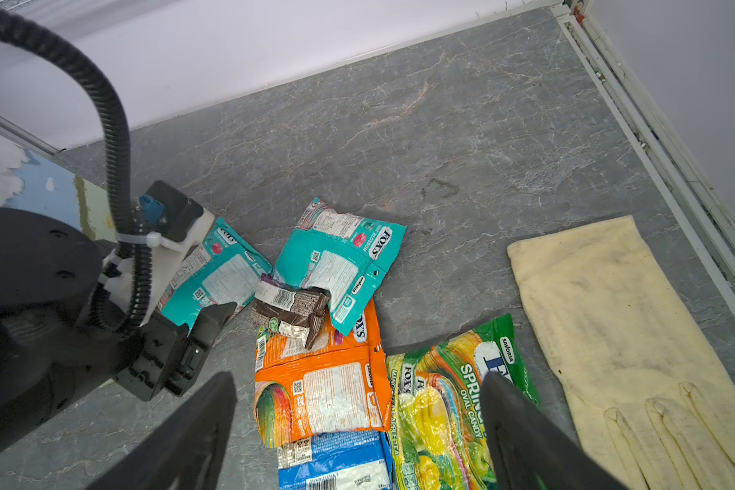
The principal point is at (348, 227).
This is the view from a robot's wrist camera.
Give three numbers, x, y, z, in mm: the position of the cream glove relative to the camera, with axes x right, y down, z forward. (260, 161, 239)
